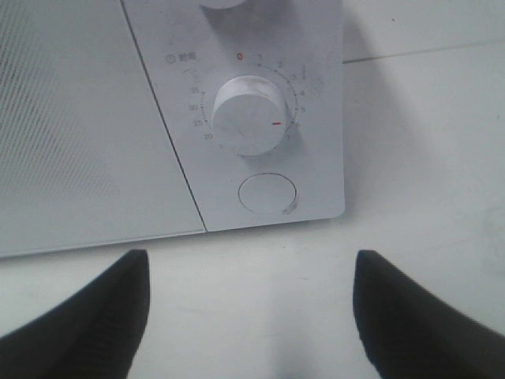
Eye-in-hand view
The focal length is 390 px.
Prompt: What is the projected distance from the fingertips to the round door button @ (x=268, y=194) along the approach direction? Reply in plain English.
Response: 11.8 cm in the pointing direction.

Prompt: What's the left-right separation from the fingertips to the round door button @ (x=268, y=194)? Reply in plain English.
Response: Just about 1.2 cm right.

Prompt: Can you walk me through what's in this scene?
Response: A pale grey panel with a round, raised knob and a flat circle below it sits beside a finely textured grey panel, with part of another round shape at the top edge. Plain whitish surface surrounds the panels to the right and below. Two dark, blurry gripper fingers reach in from the bottom corners.

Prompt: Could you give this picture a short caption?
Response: Gripper facing a grey control panel

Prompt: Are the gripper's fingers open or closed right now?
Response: Open

